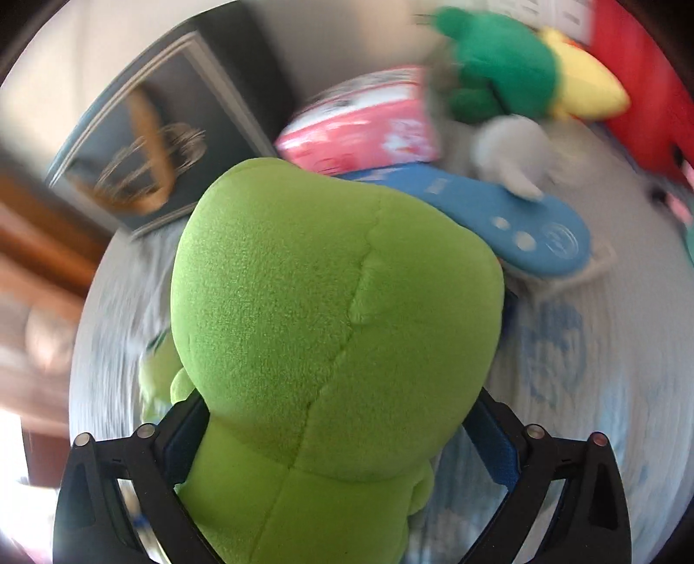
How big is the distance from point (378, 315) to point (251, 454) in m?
0.054

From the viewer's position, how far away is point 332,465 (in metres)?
0.061

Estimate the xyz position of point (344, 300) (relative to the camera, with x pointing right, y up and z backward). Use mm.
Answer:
(1, -1, -62)

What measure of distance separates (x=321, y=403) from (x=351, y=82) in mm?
243

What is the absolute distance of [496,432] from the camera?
6.9 centimetres

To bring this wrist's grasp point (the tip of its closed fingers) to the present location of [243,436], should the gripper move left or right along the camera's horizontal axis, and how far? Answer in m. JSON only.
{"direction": "left", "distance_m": 0.029}

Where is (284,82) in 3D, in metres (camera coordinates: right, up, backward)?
(-0.056, 0.210, -0.198)

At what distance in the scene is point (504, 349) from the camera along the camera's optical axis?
0.443ft

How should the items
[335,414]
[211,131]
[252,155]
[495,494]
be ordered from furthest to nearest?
1. [252,155]
2. [211,131]
3. [495,494]
4. [335,414]

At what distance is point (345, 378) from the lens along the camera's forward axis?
0.200 feet

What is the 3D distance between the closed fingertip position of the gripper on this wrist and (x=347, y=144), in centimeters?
13.0

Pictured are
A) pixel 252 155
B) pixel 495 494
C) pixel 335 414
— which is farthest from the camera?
pixel 252 155

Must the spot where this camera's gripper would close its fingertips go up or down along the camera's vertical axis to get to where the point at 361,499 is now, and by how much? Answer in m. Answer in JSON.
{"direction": "down", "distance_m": 0.021}

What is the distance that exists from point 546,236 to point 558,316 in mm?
65

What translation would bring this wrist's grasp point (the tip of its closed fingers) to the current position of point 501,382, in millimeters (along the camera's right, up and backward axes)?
(91, -14, 0)

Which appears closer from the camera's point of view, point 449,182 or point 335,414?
point 335,414

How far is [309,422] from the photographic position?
6.1cm

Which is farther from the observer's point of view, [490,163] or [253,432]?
[490,163]

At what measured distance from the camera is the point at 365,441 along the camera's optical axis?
0.061 metres

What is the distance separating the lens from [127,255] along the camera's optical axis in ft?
0.942

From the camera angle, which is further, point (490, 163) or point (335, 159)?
point (335, 159)

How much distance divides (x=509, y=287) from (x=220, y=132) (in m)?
0.220

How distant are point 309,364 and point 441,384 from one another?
3.4cm

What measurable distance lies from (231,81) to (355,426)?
0.200m

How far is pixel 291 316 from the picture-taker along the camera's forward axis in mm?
63

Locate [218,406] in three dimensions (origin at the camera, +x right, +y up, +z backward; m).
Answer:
(-0.037, -0.033, -0.070)

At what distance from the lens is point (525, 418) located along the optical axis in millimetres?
117
